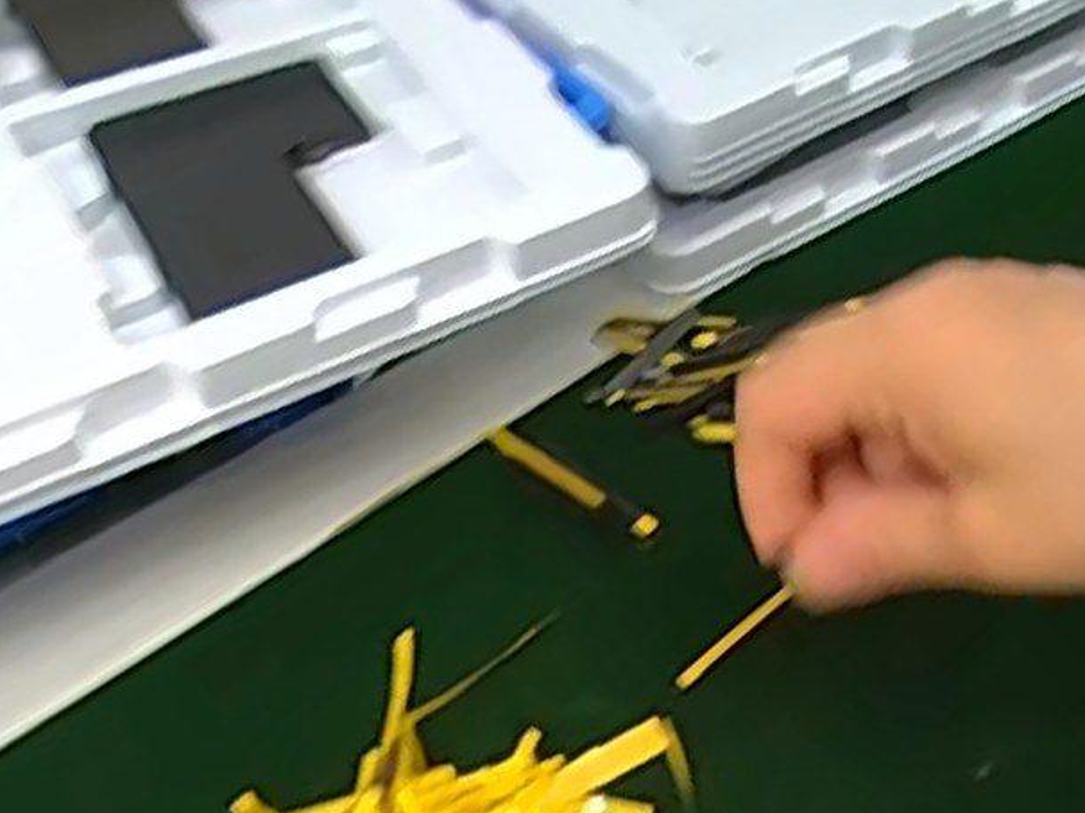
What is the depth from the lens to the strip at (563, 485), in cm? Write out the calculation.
Opposite edges: (489, 435), (657, 534)
Physical span across the view ≈ 5.1 cm
Span in the image = √((657 − 489)² + (534 − 435)²) = 195 px
Focal length ≈ 1330 px
Depth = focal length × physical span / span in the image = 1330 × 5.1 / 195 = 34.8 cm
